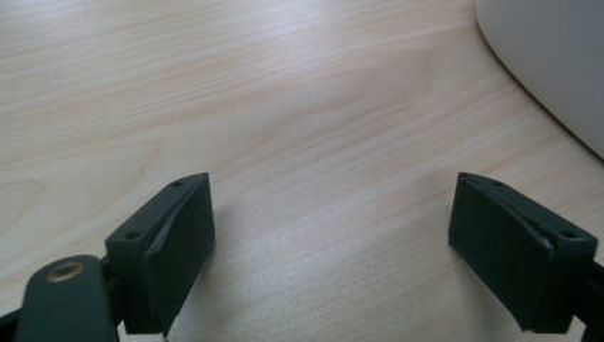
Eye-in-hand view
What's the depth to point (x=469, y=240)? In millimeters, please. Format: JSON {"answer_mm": 89}
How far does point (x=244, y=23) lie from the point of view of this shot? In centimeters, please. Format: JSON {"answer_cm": 17.9}
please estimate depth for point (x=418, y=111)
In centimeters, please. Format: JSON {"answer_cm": 15.1}
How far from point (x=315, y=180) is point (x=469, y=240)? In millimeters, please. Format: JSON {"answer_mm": 63}
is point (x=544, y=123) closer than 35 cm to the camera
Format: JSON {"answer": true}
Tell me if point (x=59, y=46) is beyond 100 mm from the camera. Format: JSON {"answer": true}
